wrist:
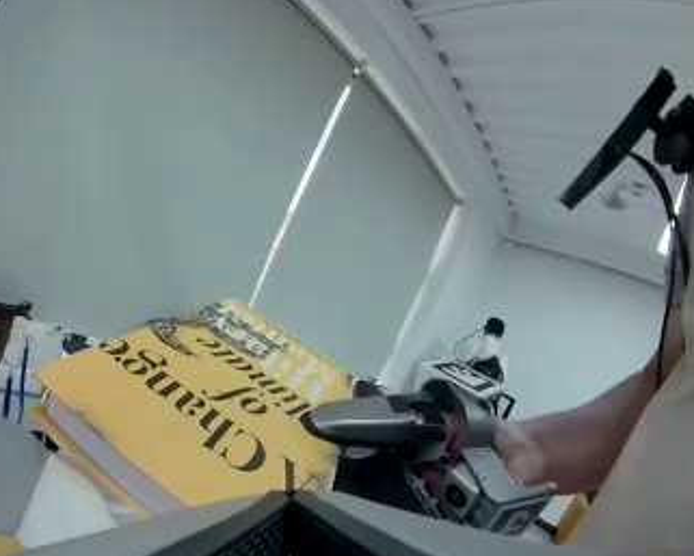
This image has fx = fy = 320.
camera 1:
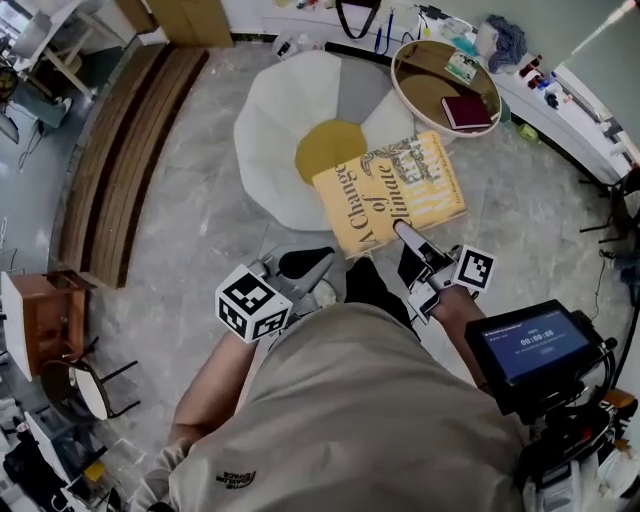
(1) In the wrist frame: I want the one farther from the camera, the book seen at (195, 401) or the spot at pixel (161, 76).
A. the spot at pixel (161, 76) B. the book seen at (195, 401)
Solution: A
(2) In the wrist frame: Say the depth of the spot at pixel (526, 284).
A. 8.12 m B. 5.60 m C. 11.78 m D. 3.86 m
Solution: D
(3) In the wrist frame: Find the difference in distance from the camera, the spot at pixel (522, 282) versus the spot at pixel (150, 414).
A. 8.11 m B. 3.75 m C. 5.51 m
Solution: B
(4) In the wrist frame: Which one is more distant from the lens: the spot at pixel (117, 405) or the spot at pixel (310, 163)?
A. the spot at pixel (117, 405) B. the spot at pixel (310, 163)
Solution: B
